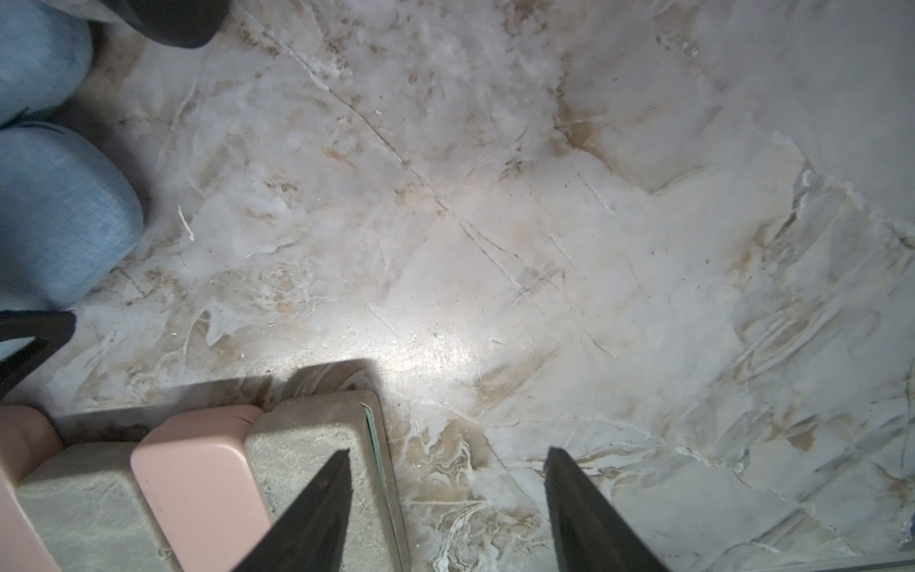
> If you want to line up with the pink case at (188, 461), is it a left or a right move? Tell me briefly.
Left, no doubt.
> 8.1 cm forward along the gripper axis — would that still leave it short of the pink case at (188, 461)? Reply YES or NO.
NO
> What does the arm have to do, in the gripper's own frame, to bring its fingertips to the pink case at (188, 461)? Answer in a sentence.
Move the gripper 15.0 cm left, 7.7 cm down and 5.7 cm forward.
